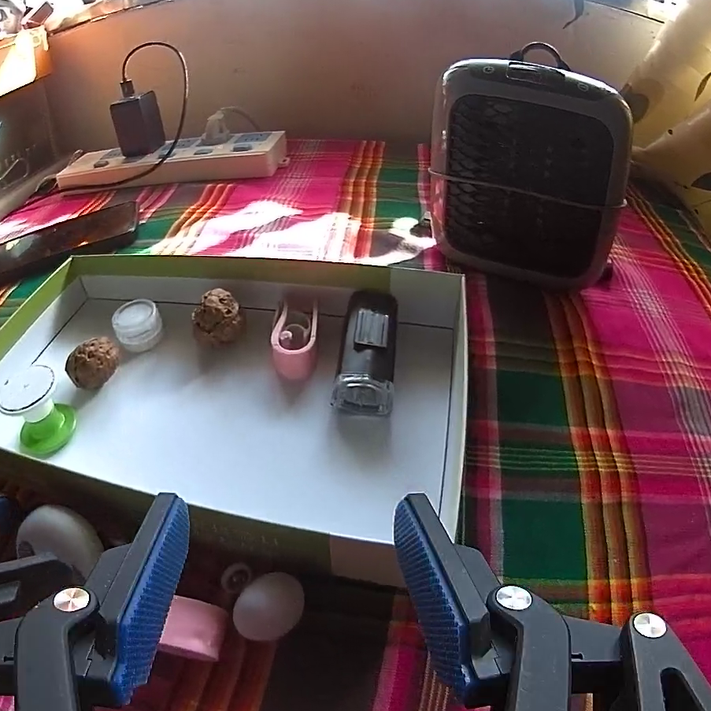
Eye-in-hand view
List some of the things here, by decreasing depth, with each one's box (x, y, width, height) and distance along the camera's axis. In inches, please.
black power adapter: [110, 79, 56, 78], 17.3 in
white power strip: [57, 131, 230, 59], 16.4 in
small clear container: [112, 299, 51, 55], 10.0 in
walnut: [192, 288, 53, 58], 9.4 in
walnut: [65, 337, 55, 54], 9.1 in
black portable heater: [431, 43, 201, 245], 8.6 in
green suction cup: [20, 405, 56, 52], 8.5 in
white ball: [232, 572, 73, 70], 5.5 in

